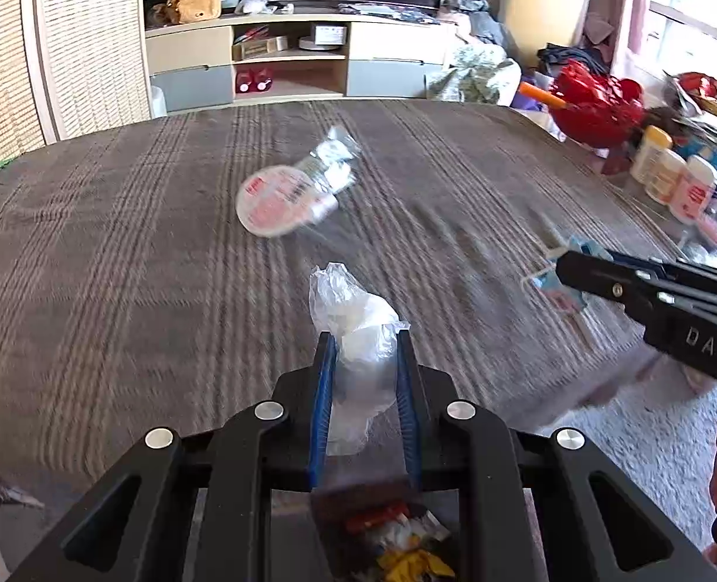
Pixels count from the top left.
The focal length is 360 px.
How far from the camera would you say point [529, 354] is? [m] Answer: Approx. 0.231 m
how much further is point [302, 28] than point [599, 327] from the cam
[m] Answer: Approx. 1.038 m
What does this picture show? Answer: A black gripper holds a crumpled clear plastic bag near the edge of a surface covered in brown plaid cloth, with other litter on it and a cluttered room behind.
depth from camera for the plaid blanket at [131, 256]
[m] Answer: Approx. 0.267 m
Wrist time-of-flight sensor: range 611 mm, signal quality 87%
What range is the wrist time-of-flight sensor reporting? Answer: It is reporting a range of 611 mm.
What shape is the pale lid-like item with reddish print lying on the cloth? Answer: It is round, like a flat disc.
Report the depth difference of point [619, 0] with respect to point [449, 338]. [m] Answer: Approx. 0.821 m
